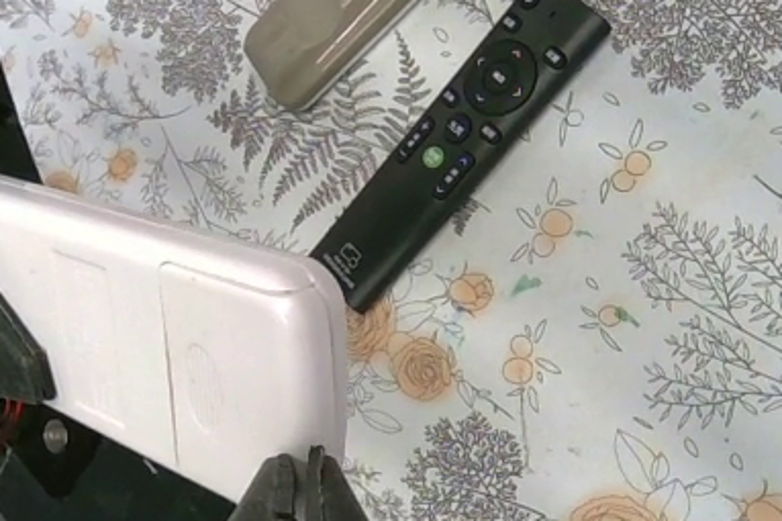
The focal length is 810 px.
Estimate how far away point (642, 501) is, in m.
0.302
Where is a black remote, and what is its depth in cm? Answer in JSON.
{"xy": [546, 35], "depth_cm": 30.8}
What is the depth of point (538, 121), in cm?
32.4
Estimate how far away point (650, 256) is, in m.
0.301
